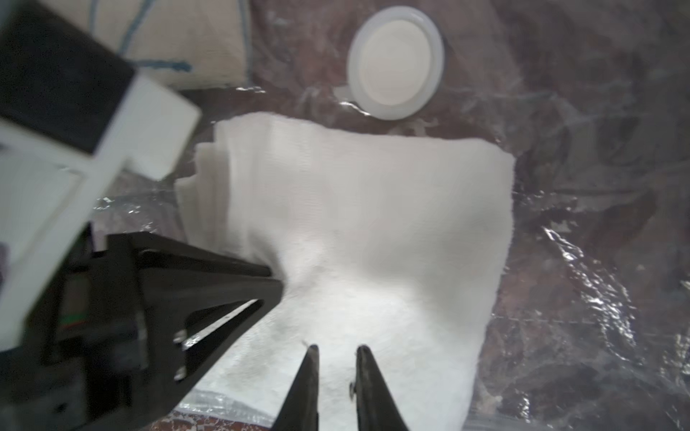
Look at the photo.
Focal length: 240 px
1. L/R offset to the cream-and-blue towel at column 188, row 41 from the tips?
11.1 centimeters left
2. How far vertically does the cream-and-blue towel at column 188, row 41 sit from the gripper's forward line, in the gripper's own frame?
11.6 centimeters up
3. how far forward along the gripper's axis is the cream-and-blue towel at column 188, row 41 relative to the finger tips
approx. 14.5 centimeters
